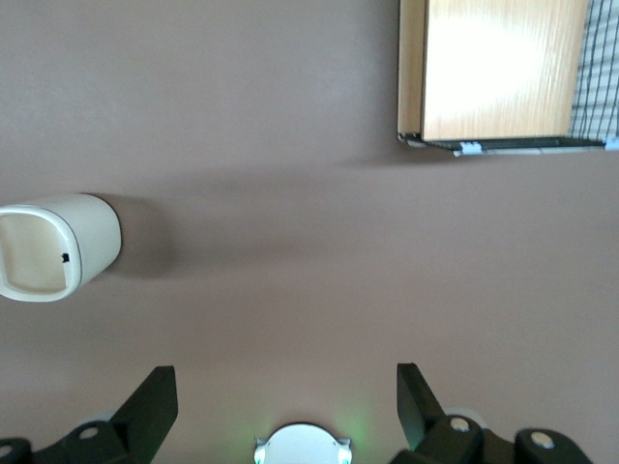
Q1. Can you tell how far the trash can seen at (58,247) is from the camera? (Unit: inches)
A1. about 20.0in

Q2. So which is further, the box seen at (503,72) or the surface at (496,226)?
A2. the surface at (496,226)

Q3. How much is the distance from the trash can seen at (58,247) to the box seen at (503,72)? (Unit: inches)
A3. about 23.5in

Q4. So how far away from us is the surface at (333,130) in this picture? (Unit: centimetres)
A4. about 55.7cm

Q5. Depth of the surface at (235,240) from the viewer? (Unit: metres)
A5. about 0.610m

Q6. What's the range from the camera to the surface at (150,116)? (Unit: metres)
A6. about 0.558m

